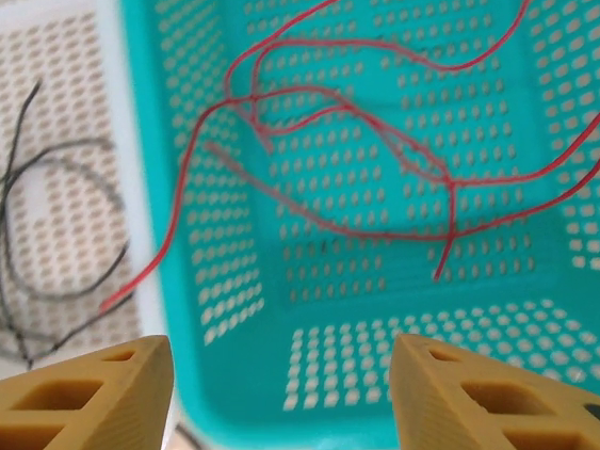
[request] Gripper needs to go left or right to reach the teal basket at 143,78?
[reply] left
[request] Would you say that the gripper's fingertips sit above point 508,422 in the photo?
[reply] yes
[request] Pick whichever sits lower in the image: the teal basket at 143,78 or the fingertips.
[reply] the fingertips
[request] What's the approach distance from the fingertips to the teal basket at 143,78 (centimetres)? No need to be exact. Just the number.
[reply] 15
